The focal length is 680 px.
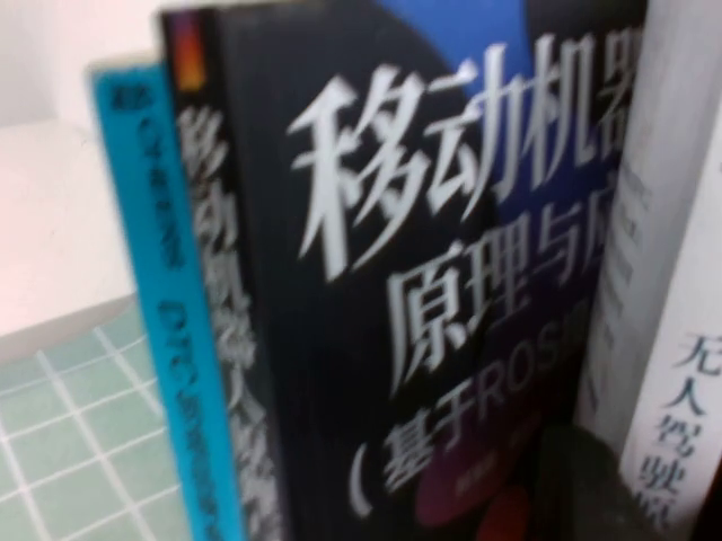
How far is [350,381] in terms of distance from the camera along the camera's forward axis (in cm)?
10.6

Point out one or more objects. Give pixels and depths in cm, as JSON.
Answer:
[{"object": "white title", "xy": [426, 329], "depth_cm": 11.2}, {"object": "cyan-spined book", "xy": [169, 338], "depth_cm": 11.4}]

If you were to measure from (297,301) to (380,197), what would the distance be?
0.064 feet

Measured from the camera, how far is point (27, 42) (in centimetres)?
85.6

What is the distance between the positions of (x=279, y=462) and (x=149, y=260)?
38 millimetres

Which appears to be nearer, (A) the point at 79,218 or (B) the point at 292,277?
(B) the point at 292,277

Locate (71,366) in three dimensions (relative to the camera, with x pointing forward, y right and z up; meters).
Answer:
(0.440, -0.179, -0.057)

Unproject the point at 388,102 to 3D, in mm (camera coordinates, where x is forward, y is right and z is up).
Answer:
(95, 5, 25)

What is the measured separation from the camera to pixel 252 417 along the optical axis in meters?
0.10

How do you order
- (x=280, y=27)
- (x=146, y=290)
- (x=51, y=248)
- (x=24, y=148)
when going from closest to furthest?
(x=280, y=27) → (x=146, y=290) → (x=51, y=248) → (x=24, y=148)

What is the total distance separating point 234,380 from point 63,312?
44.3 centimetres

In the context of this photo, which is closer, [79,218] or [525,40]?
[525,40]

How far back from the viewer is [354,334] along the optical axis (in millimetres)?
103

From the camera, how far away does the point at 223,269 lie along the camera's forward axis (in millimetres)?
96

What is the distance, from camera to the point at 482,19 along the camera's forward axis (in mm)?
100

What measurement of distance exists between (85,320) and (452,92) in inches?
17.54

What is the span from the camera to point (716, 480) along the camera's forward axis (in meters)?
0.10

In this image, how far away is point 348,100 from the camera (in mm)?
92
